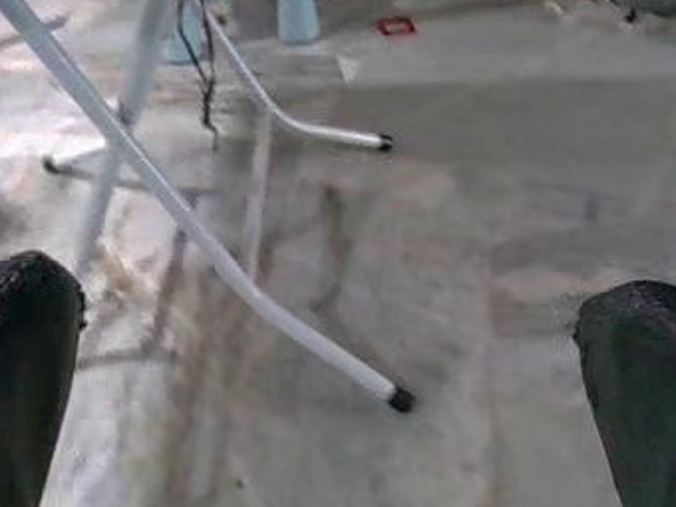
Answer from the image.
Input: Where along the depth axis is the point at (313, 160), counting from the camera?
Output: about 1349 millimeters
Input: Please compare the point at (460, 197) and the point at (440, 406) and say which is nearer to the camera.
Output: the point at (440, 406)
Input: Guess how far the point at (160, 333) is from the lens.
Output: about 1071 millimeters
